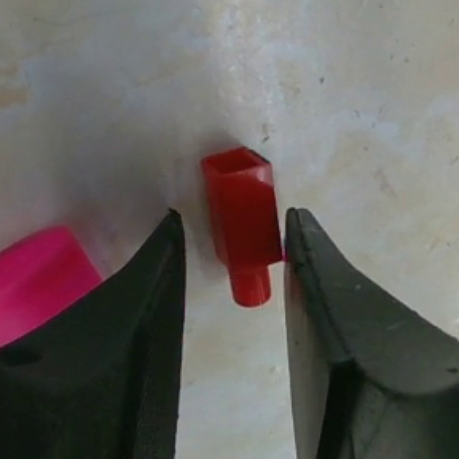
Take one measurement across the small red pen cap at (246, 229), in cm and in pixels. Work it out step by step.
Real size ≈ 3.6 cm
Opposite edges: (233, 148), (259, 305)
Size in pixels = sqrt((259 - 233)^2 + (305 - 148)^2) = 159 px
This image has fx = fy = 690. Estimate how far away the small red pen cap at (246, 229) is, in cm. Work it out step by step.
Distance = focal length * real size / size in pixels = 690 * 3.6 / 159 = 15.6 cm
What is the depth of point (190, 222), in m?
0.154
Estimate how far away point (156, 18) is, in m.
0.136
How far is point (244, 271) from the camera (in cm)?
15.2
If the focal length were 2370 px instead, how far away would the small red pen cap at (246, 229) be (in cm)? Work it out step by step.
Distance = focal length * real size / size in pixels = 2370 * 3.6 / 159 = 53.7 cm
